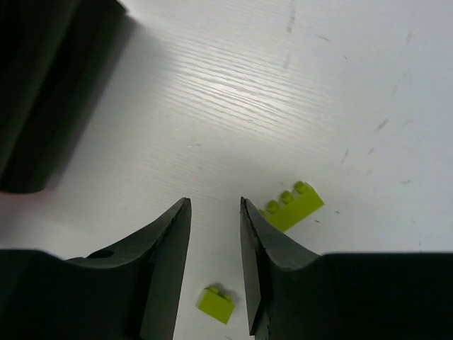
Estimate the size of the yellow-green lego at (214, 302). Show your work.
True size ~ 3.3 cm
Endpoints: (202, 295), (231, 312)
Size in the image = sqrt((231 - 202)**2 + (312 - 295)**2) = 34 px
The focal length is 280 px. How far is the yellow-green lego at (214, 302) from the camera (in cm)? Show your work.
Depth = focal length * true size / size in the image = 280 * 3.3 / 34 = 27.2 cm
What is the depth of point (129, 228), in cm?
29.4
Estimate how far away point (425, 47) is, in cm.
24.7
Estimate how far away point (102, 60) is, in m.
0.25
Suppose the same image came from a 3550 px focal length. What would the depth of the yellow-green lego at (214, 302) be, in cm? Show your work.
Depth = focal length * true size / size in the image = 3550 * 3.3 / 34 = 344.6 cm
